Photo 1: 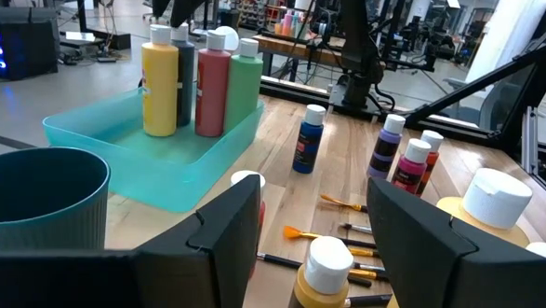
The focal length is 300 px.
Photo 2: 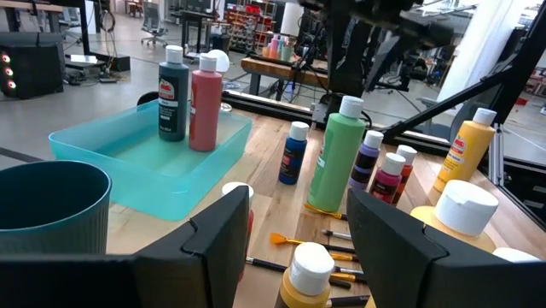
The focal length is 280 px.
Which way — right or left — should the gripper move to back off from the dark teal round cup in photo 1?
Right
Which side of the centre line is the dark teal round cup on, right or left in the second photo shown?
Left
